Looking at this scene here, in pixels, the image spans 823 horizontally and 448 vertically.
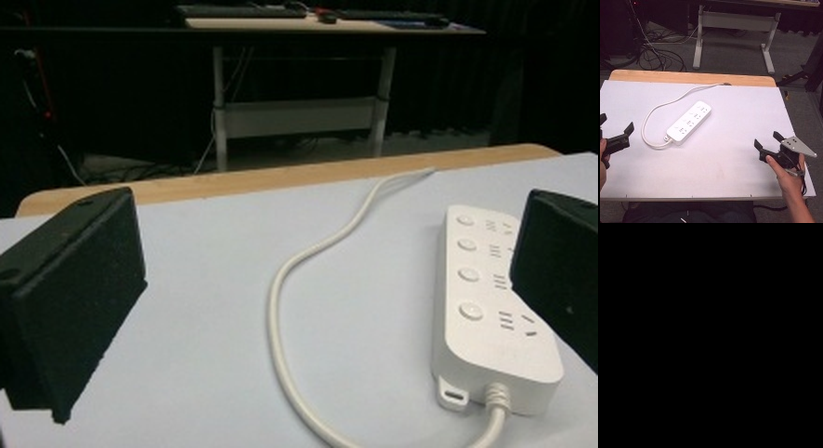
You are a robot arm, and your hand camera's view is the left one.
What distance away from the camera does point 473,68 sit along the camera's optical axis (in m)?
2.70

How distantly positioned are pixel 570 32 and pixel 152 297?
58.71 inches

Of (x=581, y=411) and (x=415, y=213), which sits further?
(x=415, y=213)

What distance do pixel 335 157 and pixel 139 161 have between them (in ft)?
3.52

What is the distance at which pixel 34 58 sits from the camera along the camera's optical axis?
5.525 feet

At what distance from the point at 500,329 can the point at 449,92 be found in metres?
2.80

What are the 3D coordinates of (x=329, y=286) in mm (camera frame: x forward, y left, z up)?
(337, -25, -52)

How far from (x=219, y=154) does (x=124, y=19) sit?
2.113 feet

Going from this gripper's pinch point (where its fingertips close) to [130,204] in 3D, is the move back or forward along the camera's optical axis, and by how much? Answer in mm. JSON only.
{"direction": "back", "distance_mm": 20}

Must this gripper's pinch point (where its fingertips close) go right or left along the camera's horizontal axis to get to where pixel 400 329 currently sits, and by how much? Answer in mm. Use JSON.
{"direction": "right", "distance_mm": 65}

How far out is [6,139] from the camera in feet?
4.19

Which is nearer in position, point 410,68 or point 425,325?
point 425,325

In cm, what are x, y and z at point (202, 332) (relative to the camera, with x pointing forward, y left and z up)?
(28.7, 6.8, -7.8)

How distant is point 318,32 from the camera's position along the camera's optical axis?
3.893 feet

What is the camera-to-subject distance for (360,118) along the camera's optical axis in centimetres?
210.6

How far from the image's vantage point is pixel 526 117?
57.97 inches

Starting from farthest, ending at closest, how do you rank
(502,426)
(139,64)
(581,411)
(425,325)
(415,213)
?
(139,64), (415,213), (425,325), (581,411), (502,426)

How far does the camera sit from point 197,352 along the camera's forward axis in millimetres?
273

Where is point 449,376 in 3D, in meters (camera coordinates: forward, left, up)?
(0.247, -0.092, -0.093)

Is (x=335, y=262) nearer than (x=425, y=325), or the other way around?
(x=425, y=325)

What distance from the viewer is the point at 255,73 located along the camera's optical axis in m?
2.03

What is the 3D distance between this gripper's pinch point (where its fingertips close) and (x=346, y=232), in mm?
292

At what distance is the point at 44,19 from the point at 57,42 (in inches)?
33.42

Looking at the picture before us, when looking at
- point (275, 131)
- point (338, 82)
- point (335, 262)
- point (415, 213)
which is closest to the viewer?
point (335, 262)

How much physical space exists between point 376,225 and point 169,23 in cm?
135.3

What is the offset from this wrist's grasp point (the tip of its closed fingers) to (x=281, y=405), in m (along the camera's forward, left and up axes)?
(0.129, 0.020, -0.106)

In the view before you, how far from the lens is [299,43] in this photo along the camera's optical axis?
118.0cm
